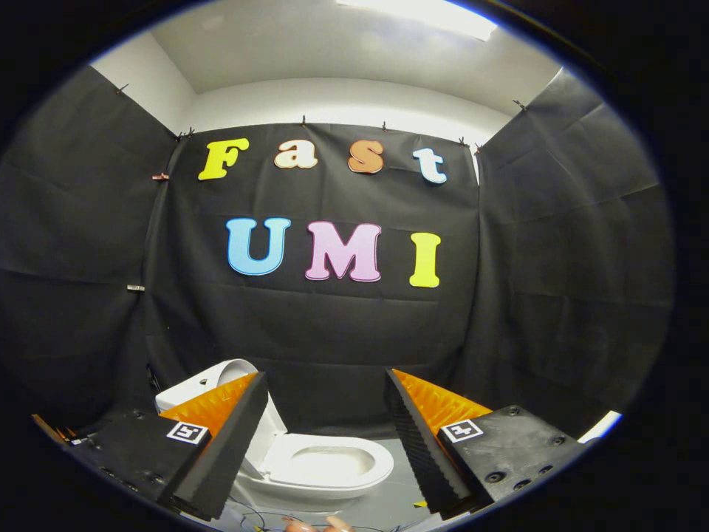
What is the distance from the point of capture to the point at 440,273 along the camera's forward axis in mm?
1134

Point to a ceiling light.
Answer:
(419,15)

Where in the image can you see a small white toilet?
(323, 461)

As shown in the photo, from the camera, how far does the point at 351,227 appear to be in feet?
3.70

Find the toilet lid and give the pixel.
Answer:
(235,372)

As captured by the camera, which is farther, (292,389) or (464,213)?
(464,213)

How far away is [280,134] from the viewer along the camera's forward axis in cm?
124.9

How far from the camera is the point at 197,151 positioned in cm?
111.3

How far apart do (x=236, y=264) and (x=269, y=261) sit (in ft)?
0.52

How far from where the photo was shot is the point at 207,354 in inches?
35.32

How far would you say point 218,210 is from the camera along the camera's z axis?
104.8cm

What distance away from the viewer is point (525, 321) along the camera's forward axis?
82.0 cm

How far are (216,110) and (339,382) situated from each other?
227.3cm

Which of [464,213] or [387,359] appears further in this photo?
[464,213]

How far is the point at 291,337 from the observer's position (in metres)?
0.97

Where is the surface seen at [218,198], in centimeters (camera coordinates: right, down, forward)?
(-69.1, -41.2, 106.4)

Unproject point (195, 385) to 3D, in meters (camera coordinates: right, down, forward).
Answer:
(-0.382, 0.335, 0.428)

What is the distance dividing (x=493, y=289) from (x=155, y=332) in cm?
166.7

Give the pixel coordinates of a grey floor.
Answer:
(393, 499)

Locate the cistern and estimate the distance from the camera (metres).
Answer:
(186, 391), 0.377 metres

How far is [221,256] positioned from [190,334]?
0.45 m
